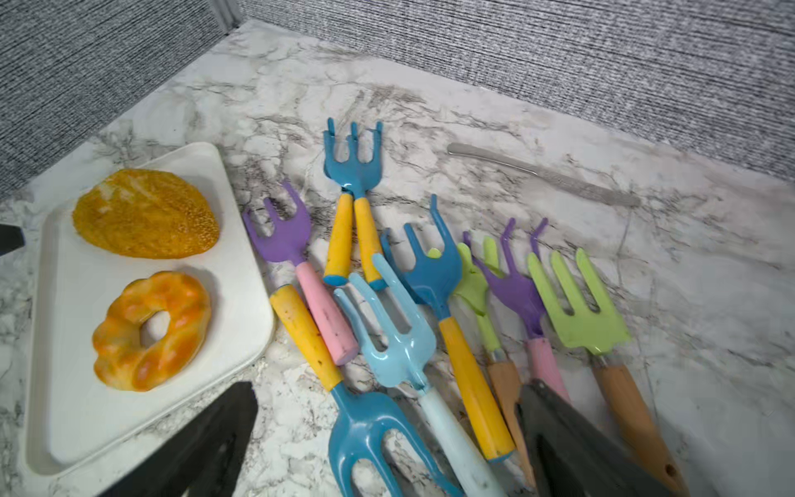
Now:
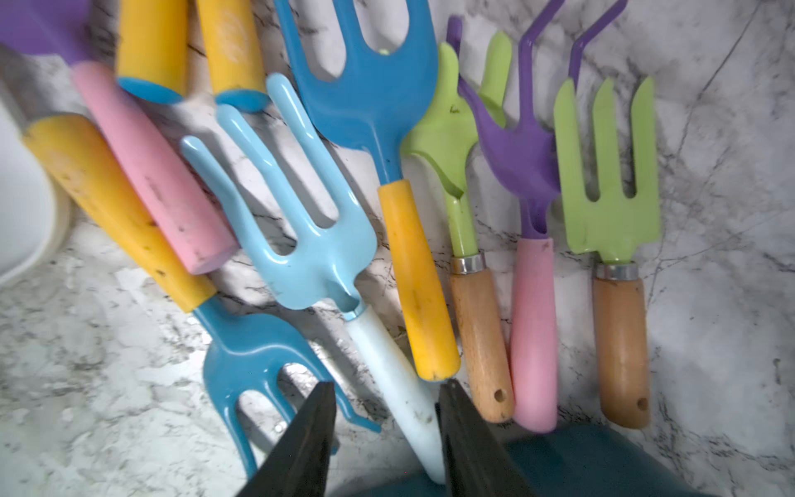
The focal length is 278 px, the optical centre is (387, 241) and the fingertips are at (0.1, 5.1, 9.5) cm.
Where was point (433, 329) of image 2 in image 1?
[486, 412]
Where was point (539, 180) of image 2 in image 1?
[530, 305]
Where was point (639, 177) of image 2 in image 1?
[598, 300]
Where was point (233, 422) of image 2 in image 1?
[347, 487]
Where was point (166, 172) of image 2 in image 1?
[331, 308]
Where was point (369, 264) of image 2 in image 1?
[433, 360]
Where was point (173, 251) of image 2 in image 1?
[327, 350]
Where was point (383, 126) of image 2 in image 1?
[437, 289]
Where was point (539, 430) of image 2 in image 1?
out of view
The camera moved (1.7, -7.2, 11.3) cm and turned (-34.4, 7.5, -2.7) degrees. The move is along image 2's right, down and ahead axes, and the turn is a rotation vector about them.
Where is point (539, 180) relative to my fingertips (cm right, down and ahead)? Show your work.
Same point in image 1: (530, 305)
Lens distortion: small
Without the rotation = (530, 305) rotated by (34.4, -7.5, 2.7) degrees = (491, 139)
Shift in x = 491 - 539 = -48 px
Pixels from centre = 491 - 387 = 104 px
Depth = (focal length · move right - pixels from centre · move ahead) / shift = (278 · 1.7 - 104 · 11.3) / (-48) = (472.6 - 1175.2) / (-48) = -702.6 / (-48) = 14.6 cm
Right of the camera ≈ 8.0 cm
Down from the camera ≈ -3.0 cm
Offset = (right, down, depth) - fingertips = (8.0, -3.0, 14.6) - (0.1, 5.1, 9.5) = (7.9, -8.1, 5.1) cm
Would closing now pinch that exact spot? no
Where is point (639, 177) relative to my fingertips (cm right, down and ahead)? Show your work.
Same point in image 1: (598, 300)
Lens distortion: small
Without the rotation = (598, 300) rotated by (34.4, -7.5, 2.7) degrees = (554, 138)
Shift in x = 554 - 639 = -85 px
Pixels from centre = 554 - 387 = 167 px
Depth = (focal length · move right - pixels from centre · move ahead) / shift = (278 · 1.7 - 167 · 11.3) / (-85) = (472.6 - 1887.1) / (-85) = -1414.5 / (-85) = 16.6 cm
Right of the camera ≈ 15.1 cm
Down from the camera ≈ -3.6 cm
Offset = (right, down, depth) - fingertips = (15.1, -3.6, 16.6) - (0.1, 5.1, 9.5) = (15.0, -8.7, 7.1) cm
Would closing now pinch that exact spot? no
